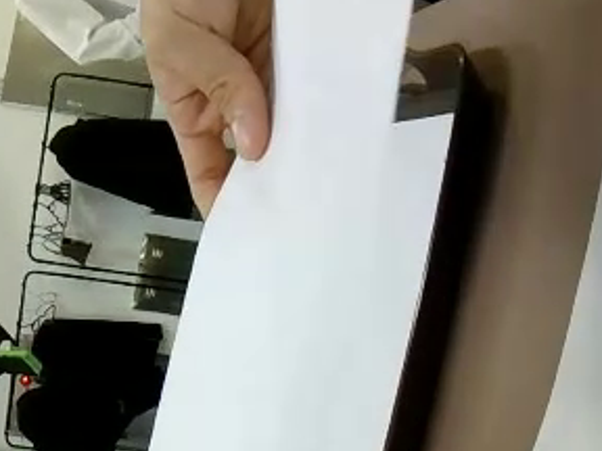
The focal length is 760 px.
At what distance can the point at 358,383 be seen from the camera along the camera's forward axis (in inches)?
22.35

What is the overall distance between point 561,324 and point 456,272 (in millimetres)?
113

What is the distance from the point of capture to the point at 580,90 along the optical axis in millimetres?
353

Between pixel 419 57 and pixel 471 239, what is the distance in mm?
138

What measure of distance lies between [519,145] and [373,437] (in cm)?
23.4

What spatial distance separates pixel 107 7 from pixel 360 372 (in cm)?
161.9

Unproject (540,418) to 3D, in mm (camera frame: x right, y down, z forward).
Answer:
(115, 88, 337)

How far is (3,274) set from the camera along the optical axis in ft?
13.592

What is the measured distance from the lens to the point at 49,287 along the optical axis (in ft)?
13.836

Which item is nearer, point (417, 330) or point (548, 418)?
point (548, 418)

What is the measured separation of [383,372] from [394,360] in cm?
1.7

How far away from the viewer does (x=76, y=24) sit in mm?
1912

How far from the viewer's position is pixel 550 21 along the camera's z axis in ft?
1.275

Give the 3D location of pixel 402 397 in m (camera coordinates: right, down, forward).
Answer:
(0.061, 0.101, 0.438)

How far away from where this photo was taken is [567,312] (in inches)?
13.17

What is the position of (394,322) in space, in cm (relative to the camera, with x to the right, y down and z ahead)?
(6.6, 6.7, 52.3)

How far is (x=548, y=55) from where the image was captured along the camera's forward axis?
0.386m

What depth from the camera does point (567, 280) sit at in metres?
0.340

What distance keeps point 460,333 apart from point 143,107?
3.928 m
